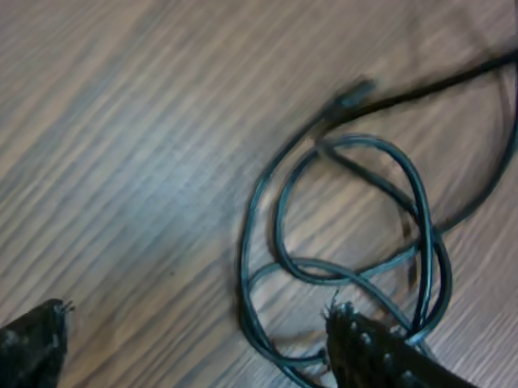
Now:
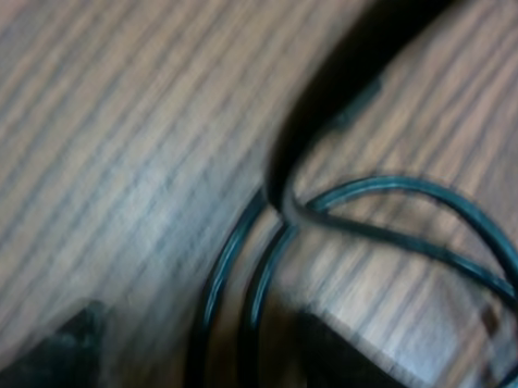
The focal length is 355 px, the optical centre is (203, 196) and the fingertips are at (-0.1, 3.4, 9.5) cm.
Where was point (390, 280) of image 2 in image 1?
[350, 202]
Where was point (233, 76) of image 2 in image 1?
[287, 67]
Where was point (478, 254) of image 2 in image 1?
[407, 191]
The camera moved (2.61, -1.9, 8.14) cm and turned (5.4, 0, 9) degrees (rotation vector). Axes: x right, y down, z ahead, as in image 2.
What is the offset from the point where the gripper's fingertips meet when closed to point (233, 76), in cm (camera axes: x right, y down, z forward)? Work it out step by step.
Same point in image 1: (287, 67)
Lens distortion: small
Corrected for the turn = (287, 67) rotated by (-5.4, 0, -9) degrees = (266, 93)
Parallax in x = 266 - 233 = 33 px
Pixels from centre = 266 - 203 = 63 px
Depth = (focal length * move right - pixels from centre * move ahead) / parallax = (355 * 2.61 - 63 * 8.14) / 33 = (926.55 - 512.82) / 33 = 413.73 / 33 = 12.5 cm
Right of the camera = (x - centre x) * depth / focal length = (233 - 203) * 12.5 / 355 = 1.1 cm
Down from the camera = (y - centre y) * depth / focal length = (76 - 196) * 12.5 / 355 = -4.2 cm
From the fingertips = (right, down, depth) - fingertips = (1.1, -4.2, 12.5) - (-0.1, 3.4, 9.5) = (1.2, -7.6, 3.0) cm
Between the fingers? no
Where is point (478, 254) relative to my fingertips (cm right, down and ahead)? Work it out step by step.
Same point in image 1: (407, 191)
Lens distortion: small
Corrected for the turn = (407, 191) rotated by (-5.4, 0, -9) degrees = (406, 192)
Parallax in x = 406 - 478 = -72 px
Pixels from centre = 406 - 203 = 203 px
Depth = (focal length * move right - pixels from centre * move ahead) / parallax = (355 * 2.61 - 203 * 8.14) / (-72) = (926.55 - 1652.42) / (-72) = -725.87 / (-72) = 10.1 cm
Right of the camera: about 8.0 cm
Down from the camera: about 1.7 cm
From the fingertips = (right, down, depth) - fingertips = (8.0, 1.7, 10.1) - (-0.1, 3.4, 9.5) = (8.1, -1.7, 0.6) cm
Between the fingers? no
